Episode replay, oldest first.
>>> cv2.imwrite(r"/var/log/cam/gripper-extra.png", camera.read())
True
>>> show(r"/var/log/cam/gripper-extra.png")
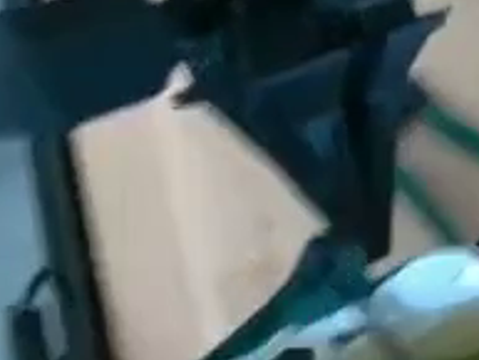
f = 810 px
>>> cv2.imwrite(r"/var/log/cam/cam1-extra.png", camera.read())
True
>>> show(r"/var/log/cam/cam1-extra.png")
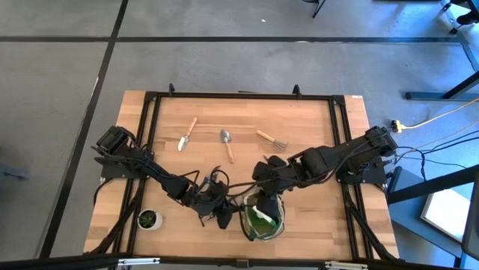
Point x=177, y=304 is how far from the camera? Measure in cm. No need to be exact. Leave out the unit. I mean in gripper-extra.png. 40
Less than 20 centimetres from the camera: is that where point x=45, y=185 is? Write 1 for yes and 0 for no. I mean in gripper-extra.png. 0
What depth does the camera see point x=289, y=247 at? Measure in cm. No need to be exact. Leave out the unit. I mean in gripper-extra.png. 38
